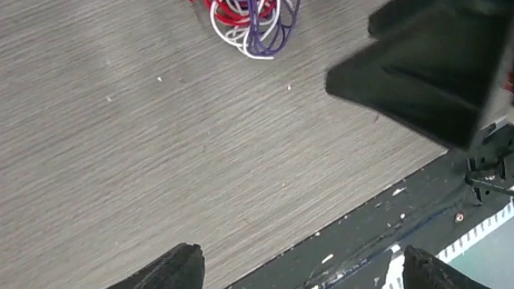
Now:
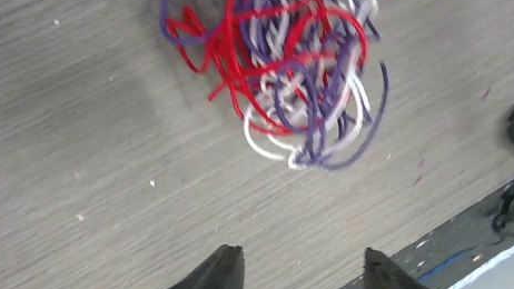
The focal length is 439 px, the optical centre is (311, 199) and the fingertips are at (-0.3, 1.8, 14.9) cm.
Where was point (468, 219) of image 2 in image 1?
[439, 173]
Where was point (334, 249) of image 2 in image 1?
[313, 177]
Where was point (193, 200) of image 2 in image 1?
[189, 100]
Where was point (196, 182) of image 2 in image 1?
[192, 84]
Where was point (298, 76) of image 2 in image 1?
out of view
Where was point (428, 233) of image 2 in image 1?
[402, 181]
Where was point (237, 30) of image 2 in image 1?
out of view
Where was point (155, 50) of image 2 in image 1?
out of view
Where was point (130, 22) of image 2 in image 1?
out of view
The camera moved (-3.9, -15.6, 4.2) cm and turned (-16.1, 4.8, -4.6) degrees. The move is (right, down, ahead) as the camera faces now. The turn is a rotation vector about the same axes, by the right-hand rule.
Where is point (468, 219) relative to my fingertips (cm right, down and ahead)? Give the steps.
Same point in image 1: (439, 173)
Lens distortion: small
Corrected for the turn = (439, 173) rotated by (16.1, -4.8, 4.6) degrees = (412, 55)
Parallax in y = 55 - 219 = -164 px
Pixels from centre = 55 - 199 = -144 px
Depth = (focal length * move down - pixels from centre * move ahead) / parallax = (439 * (-15.6) - (-144) * 4.2) / (-164) = (-6848.4 - (-604.8)) / (-164) = -6243.6 / (-164) = 38.1 cm
Right of the camera = (x - centre x) * depth / focal length = (468 - 311) * 38.1 / 439 = 13.6 cm
Down from the camera = (y - centre y) * depth / focal length = (219 - 199) * 38.1 / 439 = 1.7 cm
Offset = (right, down, depth) - fingertips = (13.6, 1.7, 38.1) - (-0.3, 1.8, 14.9) = (13.9, -0.1, 23.2) cm
Between the fingers? no
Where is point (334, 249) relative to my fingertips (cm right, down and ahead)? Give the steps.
Same point in image 1: (313, 177)
Lens distortion: small
Corrected for the turn = (313, 177) rotated by (16.1, -4.8, 4.6) degrees = (282, 47)
Parallax in y = 47 - 249 = -202 px
Pixels from centre = 47 - 199 = -152 px
Depth = (focal length * move down - pixels from centre * move ahead) / parallax = (439 * (-15.6) - (-152) * 4.2) / (-202) = (-6848.4 - (-638.4)) / (-202) = -6210 / (-202) = 30.7 cm
Right of the camera = (x - centre x) * depth / focal length = (334 - 311) * 30.7 / 439 = 1.6 cm
Down from the camera = (y - centre y) * depth / focal length = (249 - 199) * 30.7 / 439 = 3.5 cm
Offset = (right, down, depth) - fingertips = (1.6, 3.5, 30.7) - (-0.3, 1.8, 14.9) = (1.9, 1.7, 15.8) cm
Between the fingers? no
